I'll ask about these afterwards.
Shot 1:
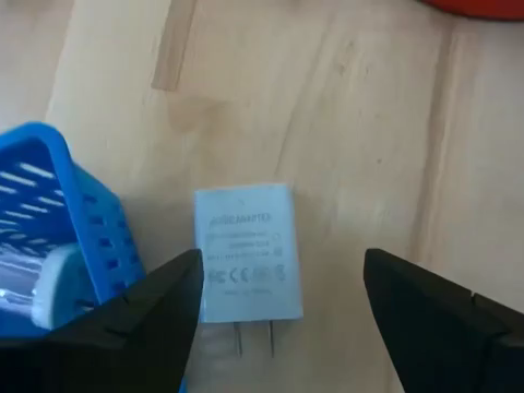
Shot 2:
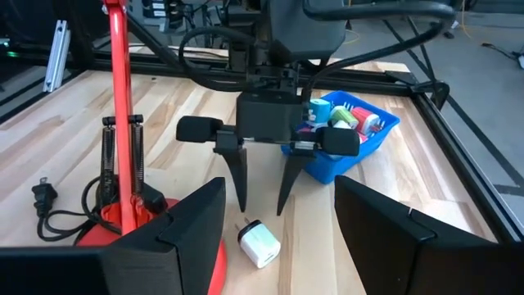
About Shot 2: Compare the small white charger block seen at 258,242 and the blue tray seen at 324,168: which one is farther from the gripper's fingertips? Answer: blue tray
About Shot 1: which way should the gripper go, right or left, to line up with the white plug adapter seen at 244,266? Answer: left
